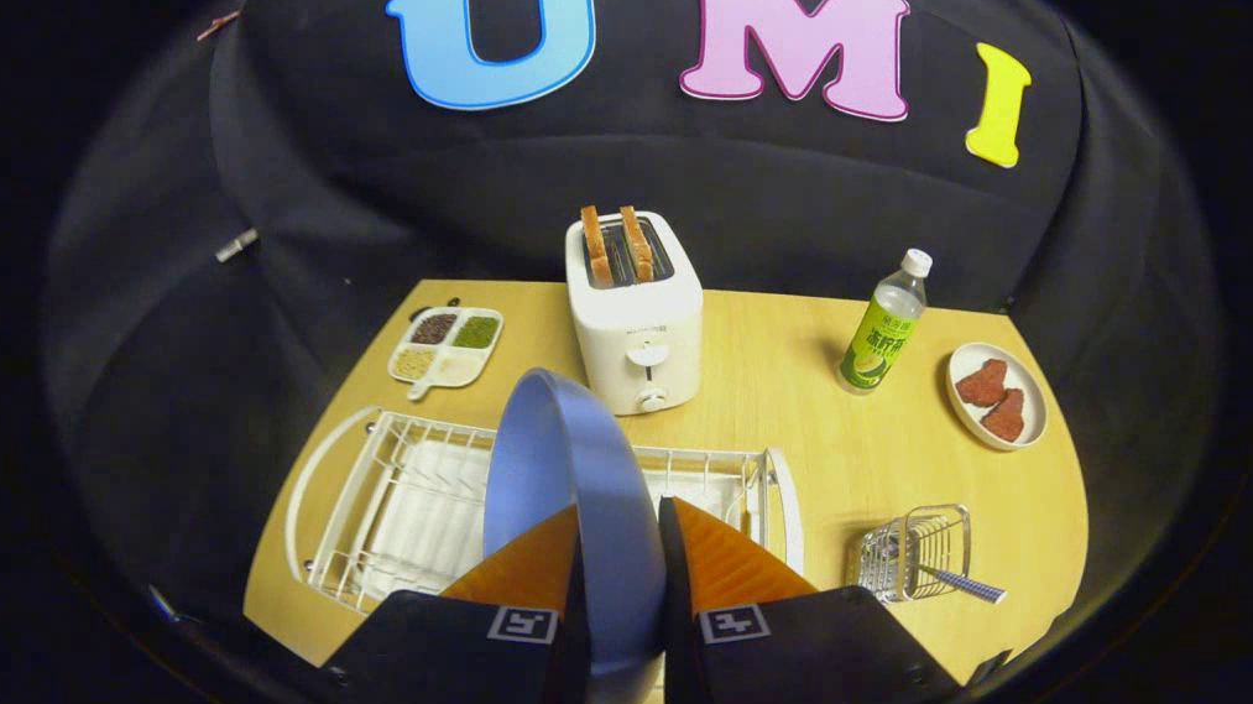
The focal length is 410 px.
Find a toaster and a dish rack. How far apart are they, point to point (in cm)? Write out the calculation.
Toaster: at (636, 327), depth ≈ 34.5 cm
Dish rack: at (389, 512), depth ≈ 33.7 cm
Offset in the image plane ≈ 34.6 cm
Depth offset = 34.5 - 33.7 = 0.8 cm
Total distance = √(offset in the image plane² + depth offset²) = √(34.6² + 0.8²) = 34.6 cm
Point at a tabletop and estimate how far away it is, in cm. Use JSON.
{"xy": [798, 423], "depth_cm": 42.1}
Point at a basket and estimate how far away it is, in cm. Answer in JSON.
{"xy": [915, 553], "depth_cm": 26.1}
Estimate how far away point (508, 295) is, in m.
0.62
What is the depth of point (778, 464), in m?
0.28
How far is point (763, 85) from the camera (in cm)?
40.9
